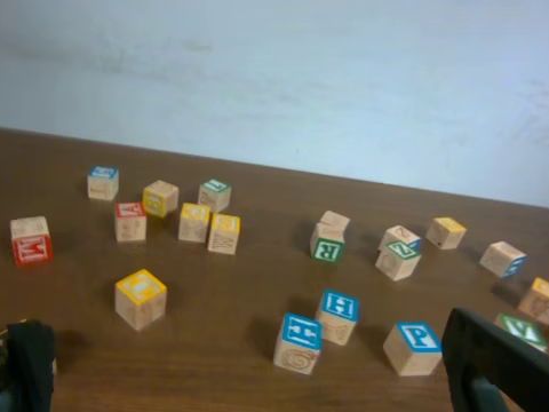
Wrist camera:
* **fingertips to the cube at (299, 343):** 0.201 metres.
